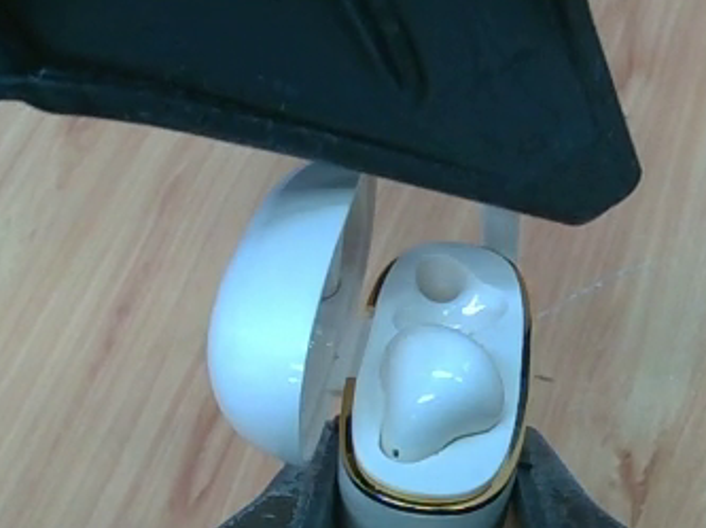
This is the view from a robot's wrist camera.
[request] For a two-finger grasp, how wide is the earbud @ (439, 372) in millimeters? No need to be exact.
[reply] 14
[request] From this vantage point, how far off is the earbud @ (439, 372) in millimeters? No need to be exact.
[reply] 107
